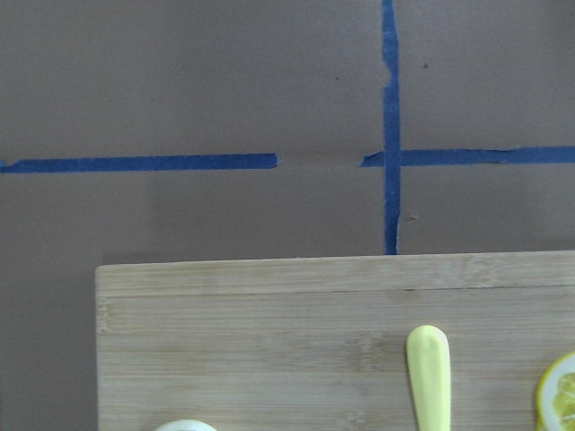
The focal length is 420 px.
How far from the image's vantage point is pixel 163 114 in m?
0.281

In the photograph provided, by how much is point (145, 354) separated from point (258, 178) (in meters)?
0.131

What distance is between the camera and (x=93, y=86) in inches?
11.36

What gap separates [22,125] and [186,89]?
123 millimetres

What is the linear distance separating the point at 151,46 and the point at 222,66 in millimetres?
53

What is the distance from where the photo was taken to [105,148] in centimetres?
28.6

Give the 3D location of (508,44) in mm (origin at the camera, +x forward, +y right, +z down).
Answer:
(254, 135, -104)

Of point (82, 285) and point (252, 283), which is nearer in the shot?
point (252, 283)

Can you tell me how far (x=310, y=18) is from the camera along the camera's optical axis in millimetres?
271

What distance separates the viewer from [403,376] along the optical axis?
0.235 m

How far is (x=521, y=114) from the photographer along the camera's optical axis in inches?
9.87

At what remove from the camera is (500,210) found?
25.0 centimetres

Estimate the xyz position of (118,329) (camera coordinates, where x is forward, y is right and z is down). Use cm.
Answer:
(26.0, -10.7, 7.2)

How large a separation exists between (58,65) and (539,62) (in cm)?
31.7

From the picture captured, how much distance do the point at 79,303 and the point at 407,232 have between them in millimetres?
223

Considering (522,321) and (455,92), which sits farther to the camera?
(455,92)

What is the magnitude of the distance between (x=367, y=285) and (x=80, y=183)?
0.205 metres

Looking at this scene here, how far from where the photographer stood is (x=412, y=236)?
255mm

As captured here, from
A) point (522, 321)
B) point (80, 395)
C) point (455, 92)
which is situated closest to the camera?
point (522, 321)

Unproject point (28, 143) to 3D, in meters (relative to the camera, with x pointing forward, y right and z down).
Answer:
(0.293, -0.184, -0.050)

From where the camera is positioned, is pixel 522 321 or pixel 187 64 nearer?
pixel 522 321

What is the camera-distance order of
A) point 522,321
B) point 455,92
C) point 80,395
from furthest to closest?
point 80,395 > point 455,92 > point 522,321

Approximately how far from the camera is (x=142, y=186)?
28.1 cm
